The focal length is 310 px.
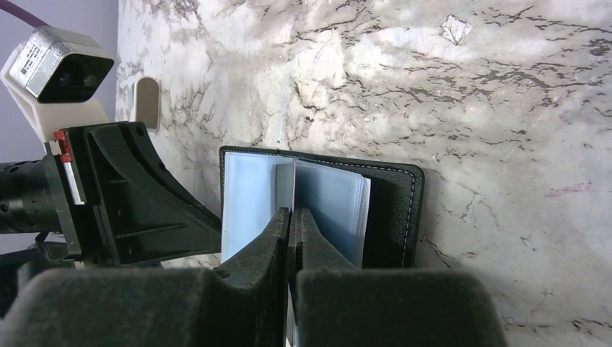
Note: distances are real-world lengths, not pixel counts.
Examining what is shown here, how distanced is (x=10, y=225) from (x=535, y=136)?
0.317 m

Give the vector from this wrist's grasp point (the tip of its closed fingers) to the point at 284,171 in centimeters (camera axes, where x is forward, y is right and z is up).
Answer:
(2.9, -0.7, 2.1)

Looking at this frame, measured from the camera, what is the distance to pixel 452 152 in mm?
115

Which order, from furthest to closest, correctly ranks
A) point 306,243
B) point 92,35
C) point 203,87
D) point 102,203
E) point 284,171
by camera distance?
1. point 92,35
2. point 203,87
3. point 102,203
4. point 284,171
5. point 306,243

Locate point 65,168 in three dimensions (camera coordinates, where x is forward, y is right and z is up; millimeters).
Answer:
(198, -155, 5)

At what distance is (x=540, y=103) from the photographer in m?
0.094

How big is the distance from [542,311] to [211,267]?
0.247 metres

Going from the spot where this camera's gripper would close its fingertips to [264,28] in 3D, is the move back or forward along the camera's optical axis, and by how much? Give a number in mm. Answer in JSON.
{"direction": "forward", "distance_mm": 55}

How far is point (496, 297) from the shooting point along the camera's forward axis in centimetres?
10.5

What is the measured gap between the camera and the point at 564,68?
0.090 meters

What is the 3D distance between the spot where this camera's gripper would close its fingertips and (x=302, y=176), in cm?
2.8

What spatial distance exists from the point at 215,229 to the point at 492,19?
20.1 cm

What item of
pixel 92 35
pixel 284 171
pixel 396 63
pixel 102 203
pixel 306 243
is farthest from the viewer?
pixel 92 35

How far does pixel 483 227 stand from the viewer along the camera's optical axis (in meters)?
0.108

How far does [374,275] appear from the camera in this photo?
3.4cm

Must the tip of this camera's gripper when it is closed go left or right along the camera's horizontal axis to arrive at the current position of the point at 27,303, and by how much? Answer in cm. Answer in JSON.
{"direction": "left", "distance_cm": 2.2}

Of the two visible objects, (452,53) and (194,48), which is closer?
(452,53)

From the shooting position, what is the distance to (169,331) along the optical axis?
0.030 m

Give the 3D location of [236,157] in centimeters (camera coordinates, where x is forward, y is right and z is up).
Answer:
(21.2, -4.9, 1.2)

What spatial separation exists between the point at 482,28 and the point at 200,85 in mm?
239

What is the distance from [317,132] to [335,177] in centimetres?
3.2

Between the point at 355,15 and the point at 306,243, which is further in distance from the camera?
the point at 355,15

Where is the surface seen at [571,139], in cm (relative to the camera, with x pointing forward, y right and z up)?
(8.9, 7.6, 1.1)

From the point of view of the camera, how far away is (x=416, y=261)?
5.01 inches

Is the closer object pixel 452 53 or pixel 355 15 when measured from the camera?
pixel 452 53

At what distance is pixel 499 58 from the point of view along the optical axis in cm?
10.2

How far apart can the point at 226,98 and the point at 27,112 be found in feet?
0.408
